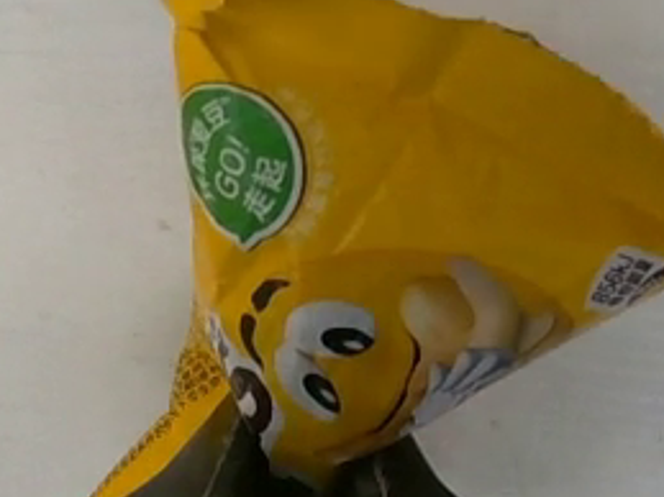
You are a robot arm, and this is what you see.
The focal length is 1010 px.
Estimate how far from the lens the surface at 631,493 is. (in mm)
196 mm.
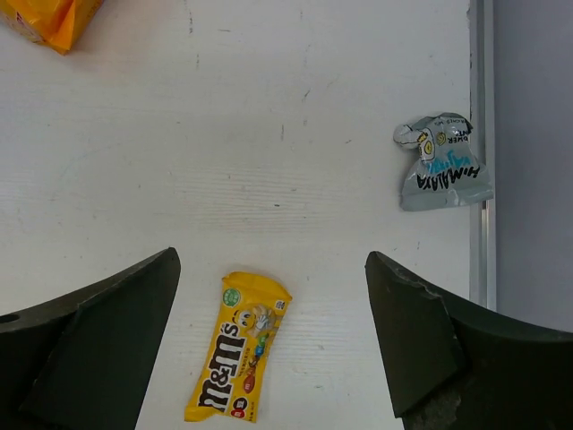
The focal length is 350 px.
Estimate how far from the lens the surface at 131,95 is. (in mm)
321 mm.
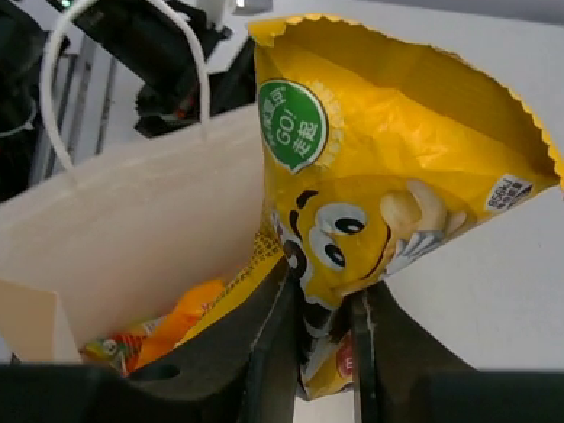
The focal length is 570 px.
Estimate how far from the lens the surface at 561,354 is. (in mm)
565 mm.
